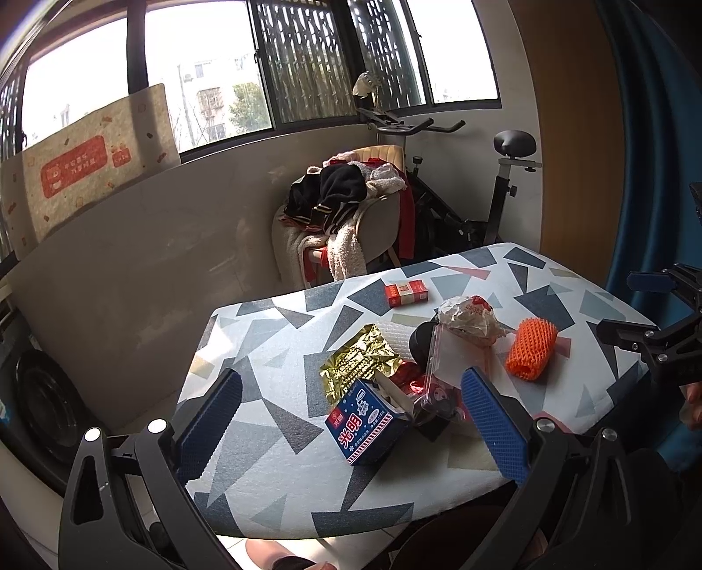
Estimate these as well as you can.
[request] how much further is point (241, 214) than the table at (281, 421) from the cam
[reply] 32 inches.
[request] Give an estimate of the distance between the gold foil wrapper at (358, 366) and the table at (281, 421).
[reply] 6 inches.
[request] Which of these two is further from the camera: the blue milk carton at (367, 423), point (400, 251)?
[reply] Point (400, 251).
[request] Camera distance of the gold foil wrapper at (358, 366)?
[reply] 15 inches.
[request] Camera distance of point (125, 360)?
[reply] 36 inches.
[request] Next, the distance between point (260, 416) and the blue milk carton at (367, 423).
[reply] 8 inches.
